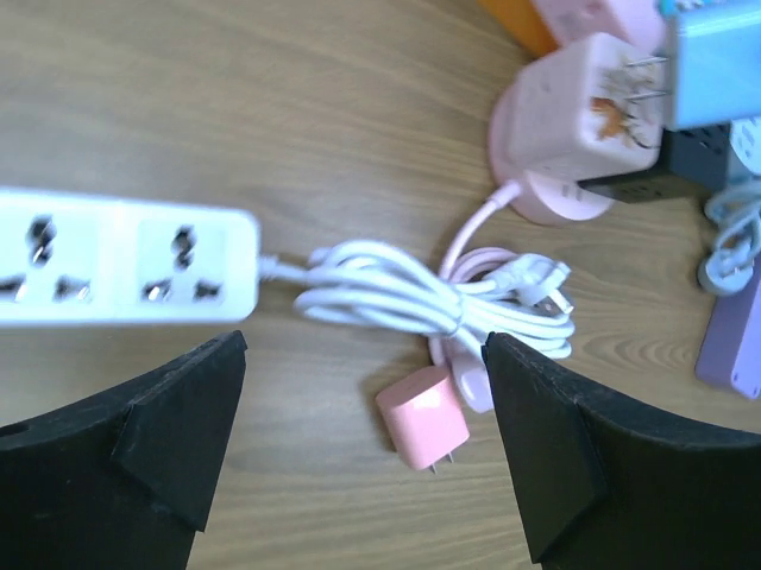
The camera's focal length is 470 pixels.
Query: Exchanging the white power strip at [119, 255] with the small pink charger at [422, 418], does the small pink charger at [422, 418] travel toward the image's left or right side?
[A] left [B] right
Result: [A] left
Query: Assuming the lens faces south, is the white power strip at [119, 255] east or west of the small pink charger at [422, 418]?
[A] west [B] east
Result: [B] east
